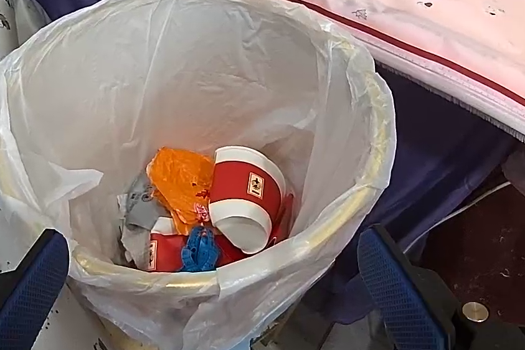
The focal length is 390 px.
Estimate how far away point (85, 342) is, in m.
0.167
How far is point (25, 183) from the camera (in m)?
0.190
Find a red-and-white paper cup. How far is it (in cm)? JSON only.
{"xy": [248, 184], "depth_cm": 32.8}
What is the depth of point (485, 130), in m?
0.380
